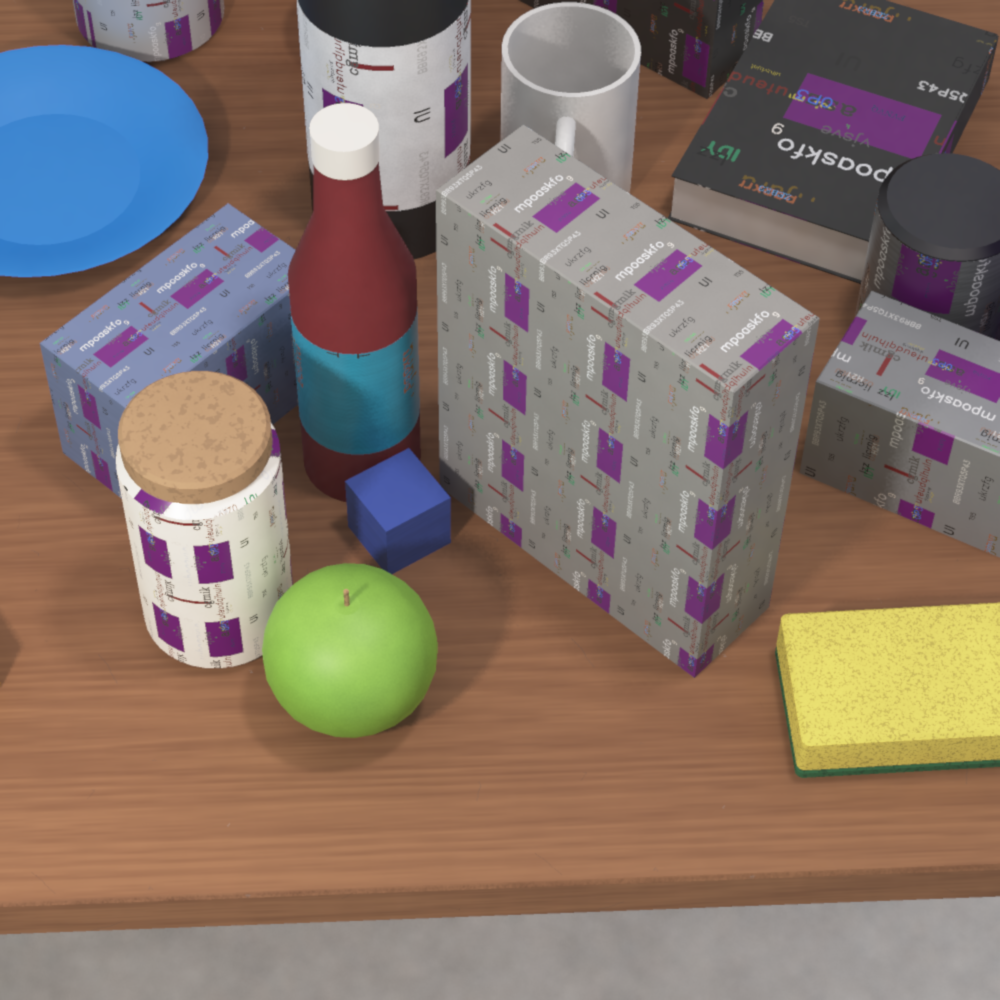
1. So how far is the box at (616, 395) from the book at (827, 125) in cm? Number only.
35.4
2. So how far is the cube at (398, 511) from the bottle at (352, 311) in cm? Number only.
11.3
3. So how far is point (559, 462) from point (285, 449) in cm? Number only.
18.0
